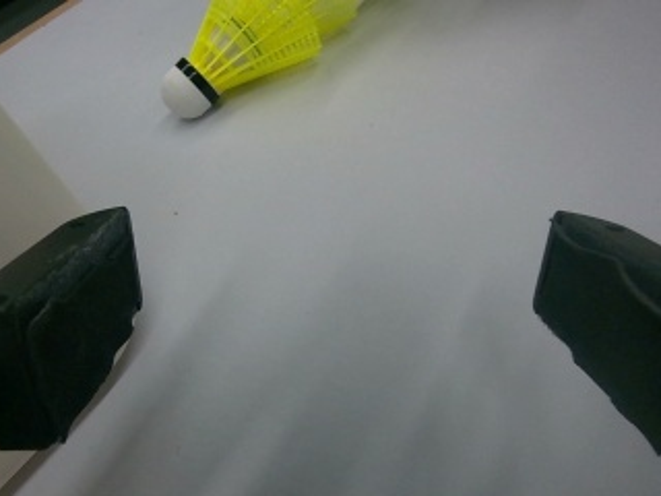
Question: does pixel (21, 387) exceed 2.7 centimetres in distance from the camera
Answer: Yes

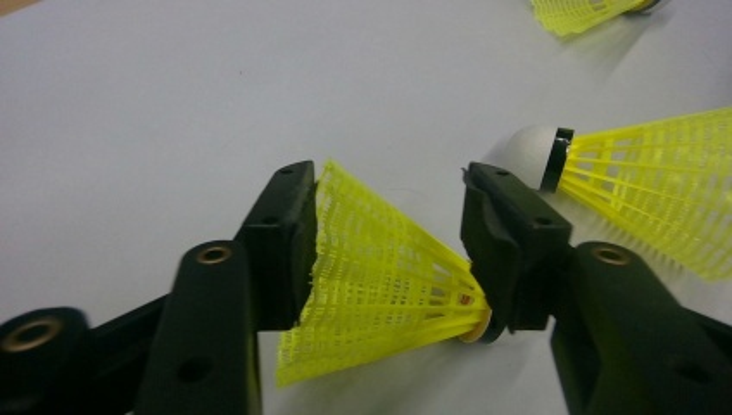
Question: does pixel (561, 353) exceed 10 centimetres in distance from the camera
Answer: No

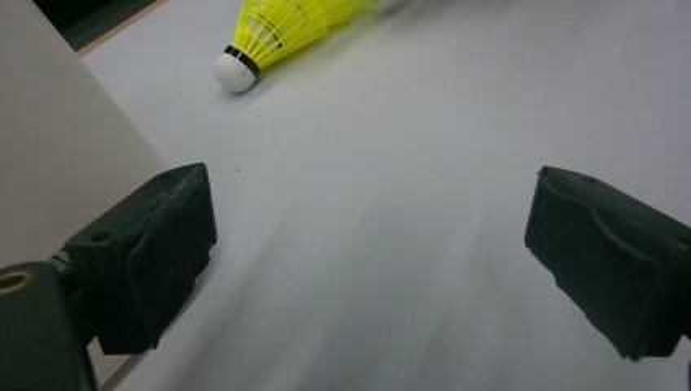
Question: does pixel (167, 113) exceed 18 centimetres in distance from the camera
Answer: Yes

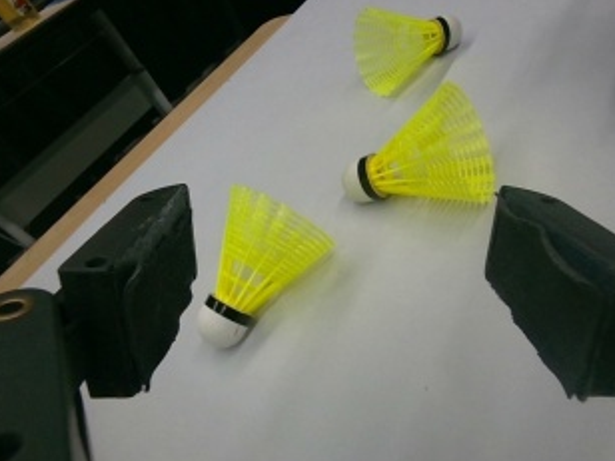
Question: does pixel (414, 280) exceed 40 centimetres in distance from the camera
Answer: No

